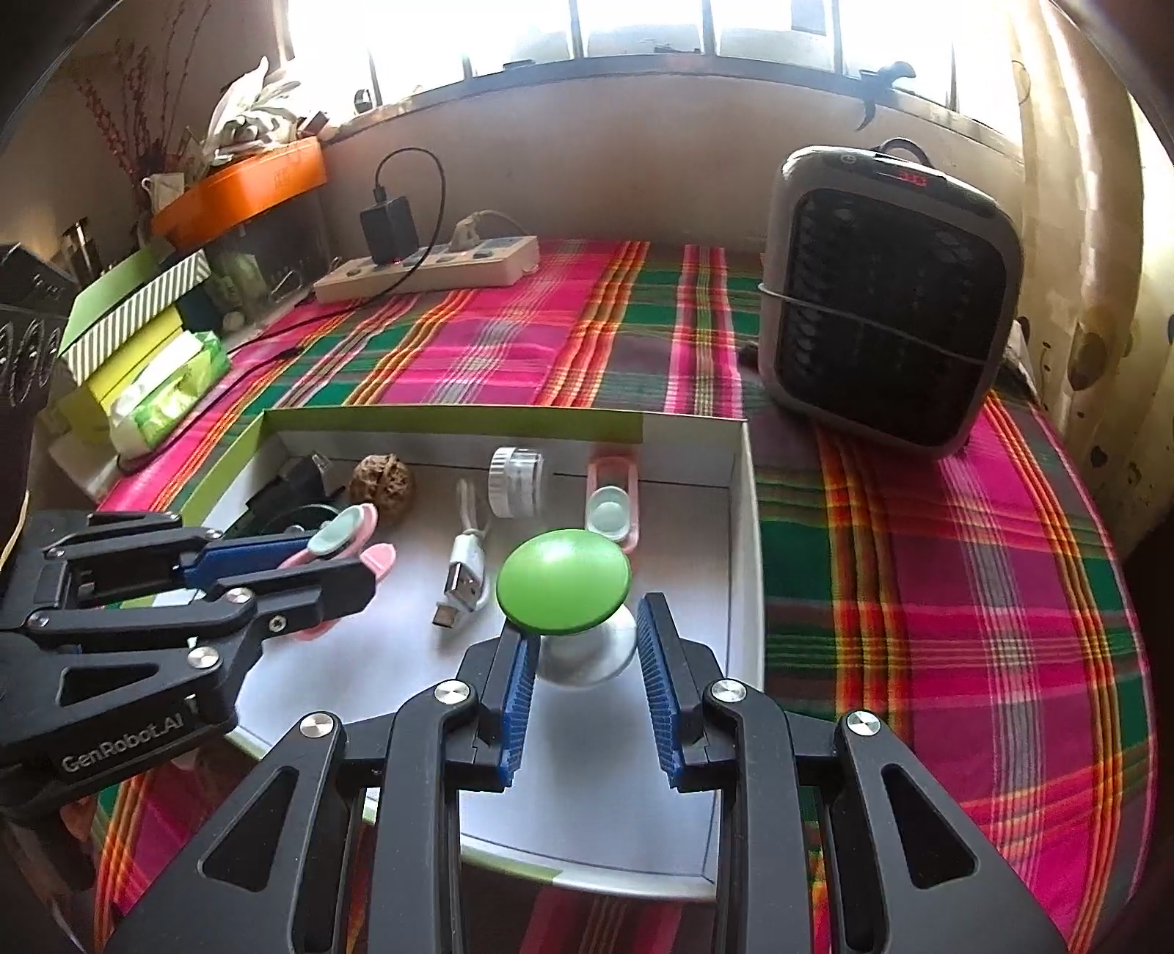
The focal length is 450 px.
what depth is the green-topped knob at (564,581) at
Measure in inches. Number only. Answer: 4.1
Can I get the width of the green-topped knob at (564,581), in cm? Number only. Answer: 3.2
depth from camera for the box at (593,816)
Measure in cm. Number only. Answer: 10.2
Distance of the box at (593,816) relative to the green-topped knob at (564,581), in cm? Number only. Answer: 6.9
